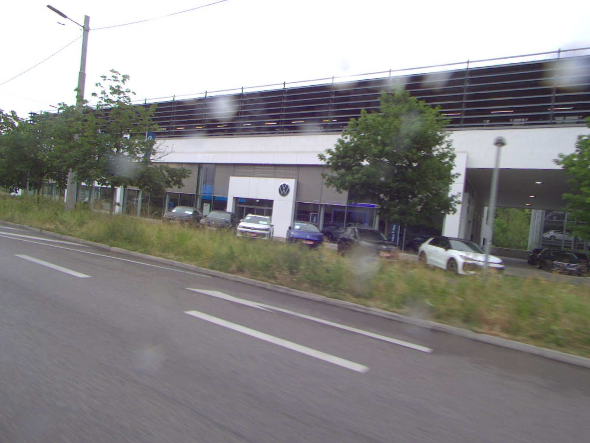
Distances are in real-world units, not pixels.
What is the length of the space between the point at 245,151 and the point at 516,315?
29384mm

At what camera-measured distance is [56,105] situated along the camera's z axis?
57.8ft

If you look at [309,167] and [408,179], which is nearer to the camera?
[408,179]

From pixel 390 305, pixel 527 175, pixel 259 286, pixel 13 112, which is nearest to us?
pixel 390 305

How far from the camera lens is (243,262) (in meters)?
10.4

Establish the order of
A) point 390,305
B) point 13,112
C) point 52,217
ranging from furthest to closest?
point 13,112, point 52,217, point 390,305

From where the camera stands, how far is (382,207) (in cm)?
1834

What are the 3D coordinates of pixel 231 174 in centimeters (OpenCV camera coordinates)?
(-603, -432, 3461)

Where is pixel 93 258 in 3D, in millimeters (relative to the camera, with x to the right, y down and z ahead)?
(-5838, 1027, 10553)

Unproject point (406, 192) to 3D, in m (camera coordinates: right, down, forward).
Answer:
(5.46, -1.34, 17.90)

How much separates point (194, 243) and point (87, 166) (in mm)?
7948

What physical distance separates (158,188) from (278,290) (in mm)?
9778

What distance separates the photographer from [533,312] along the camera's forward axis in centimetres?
695

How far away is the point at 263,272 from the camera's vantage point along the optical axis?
9.68 m

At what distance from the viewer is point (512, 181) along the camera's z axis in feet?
91.6

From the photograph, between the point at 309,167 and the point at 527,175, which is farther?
the point at 309,167

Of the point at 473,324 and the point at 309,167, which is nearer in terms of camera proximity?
the point at 473,324

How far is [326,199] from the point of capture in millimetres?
29353

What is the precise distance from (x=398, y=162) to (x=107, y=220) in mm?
13277

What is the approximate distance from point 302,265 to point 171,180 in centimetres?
1177

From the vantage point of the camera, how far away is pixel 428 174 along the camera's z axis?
17.1m

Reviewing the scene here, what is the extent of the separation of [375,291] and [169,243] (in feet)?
24.0

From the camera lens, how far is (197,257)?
1130 cm
